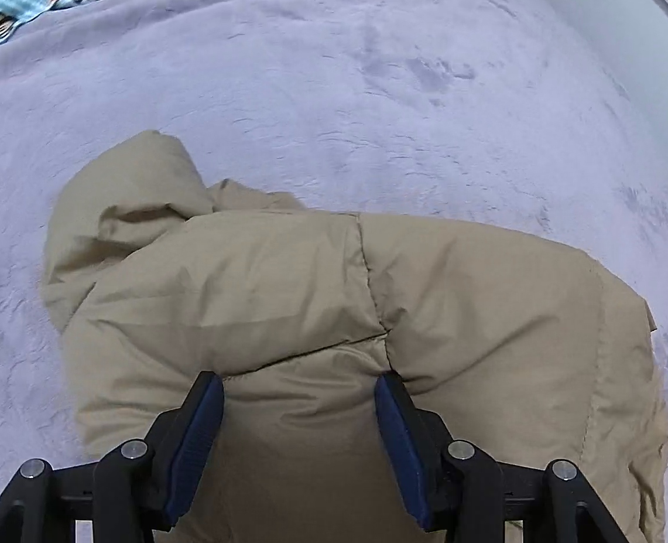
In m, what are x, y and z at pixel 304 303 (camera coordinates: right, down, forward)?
(-0.009, 0.010, 0.109)

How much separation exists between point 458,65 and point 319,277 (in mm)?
368

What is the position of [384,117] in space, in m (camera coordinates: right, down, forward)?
(0.045, -0.131, 0.287)

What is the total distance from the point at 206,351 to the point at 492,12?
664 mm

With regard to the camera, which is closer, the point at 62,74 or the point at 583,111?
the point at 62,74

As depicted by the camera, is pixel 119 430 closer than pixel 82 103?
Yes

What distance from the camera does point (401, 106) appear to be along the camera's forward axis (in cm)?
29.8

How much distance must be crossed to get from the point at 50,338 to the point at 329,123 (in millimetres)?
254

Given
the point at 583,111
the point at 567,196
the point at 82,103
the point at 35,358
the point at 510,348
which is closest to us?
the point at 510,348

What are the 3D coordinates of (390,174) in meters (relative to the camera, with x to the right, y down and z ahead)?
(0.043, -0.073, 0.265)

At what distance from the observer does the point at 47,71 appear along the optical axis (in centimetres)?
23.5

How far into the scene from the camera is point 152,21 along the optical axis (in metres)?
0.282

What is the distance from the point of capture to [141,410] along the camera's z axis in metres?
0.093

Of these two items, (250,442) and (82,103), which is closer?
(250,442)

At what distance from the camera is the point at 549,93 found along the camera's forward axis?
0.381m

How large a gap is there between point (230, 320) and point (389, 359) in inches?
1.98

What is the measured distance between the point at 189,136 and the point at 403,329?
0.218 metres

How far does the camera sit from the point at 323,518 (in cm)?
9.0

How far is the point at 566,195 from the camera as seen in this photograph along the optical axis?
0.307 meters

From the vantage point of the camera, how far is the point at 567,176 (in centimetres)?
32.0

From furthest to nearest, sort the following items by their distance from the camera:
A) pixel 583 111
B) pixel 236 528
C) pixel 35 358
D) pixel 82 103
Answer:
pixel 583 111 > pixel 82 103 > pixel 35 358 > pixel 236 528

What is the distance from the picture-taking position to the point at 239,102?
26.2cm

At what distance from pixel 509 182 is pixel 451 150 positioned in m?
0.061
